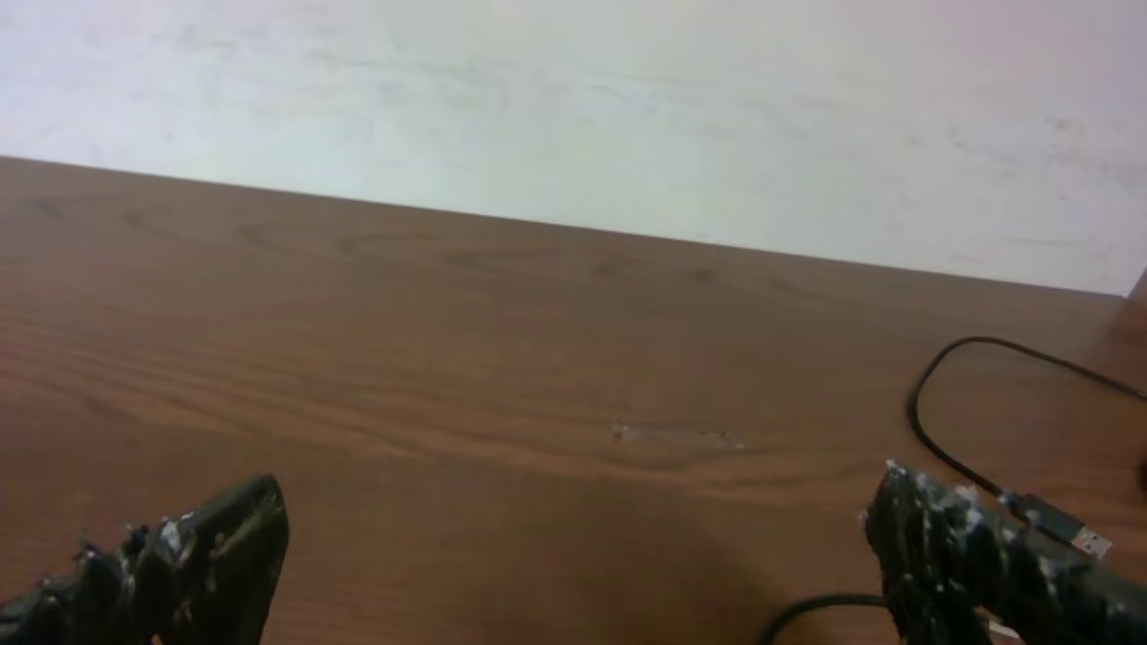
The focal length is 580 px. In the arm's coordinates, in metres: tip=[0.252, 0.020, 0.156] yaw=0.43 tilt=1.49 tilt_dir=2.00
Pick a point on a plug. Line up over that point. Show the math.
Plug: pixel (1058, 527)
Going straight down, the gripper lands: below the image
Error right in the image ≈ 0.284 m
Error up in the image ≈ 0.161 m
Image right, in the arm's axes = (cos(yaw), sin(yaw)) = (cos(0.43), sin(0.43)) = (0.909, 0.417)
Image up, in the arm's axes = (-sin(yaw), cos(yaw)) = (-0.417, 0.909)
Move = error right · image right + error up · image up = 0.284 · (0.909, 0.417) + 0.161 · (-0.417, 0.909) = (0.191, 0.265) m
New position = tip + move = (0.252, 0.020) + (0.191, 0.265) = (0.443, 0.285) m
Distance to move = √(0.191² + 0.265²) = 0.327 m
Lined up before moving (within 0.02 m)? 0.327 ≥ 0.02, so no
